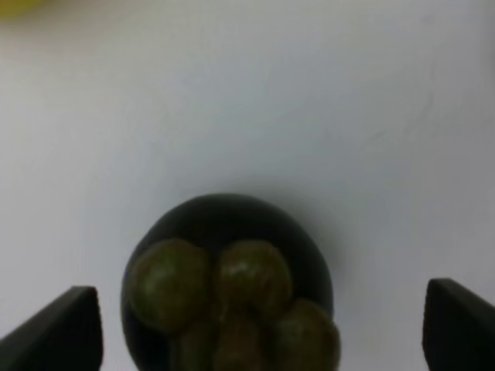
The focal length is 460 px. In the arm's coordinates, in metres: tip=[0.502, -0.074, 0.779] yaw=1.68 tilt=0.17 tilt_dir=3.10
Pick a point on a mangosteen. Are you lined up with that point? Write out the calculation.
Mangosteen: at (228, 287)
Where the gripper would land: (265, 308)
Offset right in the picture ≈ -0.009 m
Offset up in the picture ≈ 0.006 m
Picture right, in the arm's axes = (cos(yaw), sin(yaw)) = (cos(1.68), sin(1.68)) = (-0.109, 0.994)
Picture up, in the arm's axes = (-sin(yaw), cos(yaw)) = (-0.994, -0.109)
Move = offset right × picture right + offset up × picture up = -0.009 × (-0.109, 0.994) + 0.006 × (-0.994, -0.109) = (-0.005, -0.010) m
Goal = tip + move = (0.502, -0.074) + (-0.005, -0.010) = (0.497, -0.084) m
Length of the move = √((-0.005)² + (-0.010)²) = 0.011 m
Lined up (within 0.02 m)? 0.011 < 0.02, so yes
